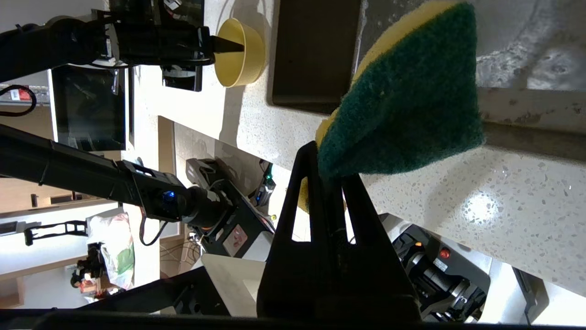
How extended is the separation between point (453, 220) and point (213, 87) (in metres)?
0.607

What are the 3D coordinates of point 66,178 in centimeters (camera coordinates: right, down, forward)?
(-37.7, 2.0, 48.3)

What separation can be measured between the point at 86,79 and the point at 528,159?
1374 millimetres

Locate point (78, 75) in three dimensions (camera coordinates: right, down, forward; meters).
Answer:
(-0.819, -0.344, 1.104)

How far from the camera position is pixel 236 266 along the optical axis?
39.2cm

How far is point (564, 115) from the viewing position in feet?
1.219

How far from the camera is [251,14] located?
0.564m

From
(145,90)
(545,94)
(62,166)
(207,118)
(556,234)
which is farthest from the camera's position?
(145,90)

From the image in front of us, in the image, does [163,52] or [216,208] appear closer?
[163,52]

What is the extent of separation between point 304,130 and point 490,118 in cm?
27.9

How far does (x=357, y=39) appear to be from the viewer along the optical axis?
0.617 meters

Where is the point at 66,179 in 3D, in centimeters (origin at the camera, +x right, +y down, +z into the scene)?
(-37.8, 2.2, 48.4)

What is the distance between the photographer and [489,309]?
819mm

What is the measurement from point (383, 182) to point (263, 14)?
1.256ft

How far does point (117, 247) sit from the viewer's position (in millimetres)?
1506

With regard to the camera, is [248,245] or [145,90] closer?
[248,245]

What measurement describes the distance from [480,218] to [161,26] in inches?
20.28

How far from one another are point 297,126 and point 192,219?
1.076 feet

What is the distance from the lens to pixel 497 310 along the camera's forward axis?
80.3cm

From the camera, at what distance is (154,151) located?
1.210 metres

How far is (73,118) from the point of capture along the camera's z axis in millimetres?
1159

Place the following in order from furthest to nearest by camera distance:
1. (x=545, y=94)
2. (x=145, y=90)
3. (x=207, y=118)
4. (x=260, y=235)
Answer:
(x=145, y=90), (x=207, y=118), (x=260, y=235), (x=545, y=94)

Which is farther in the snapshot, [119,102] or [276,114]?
[119,102]
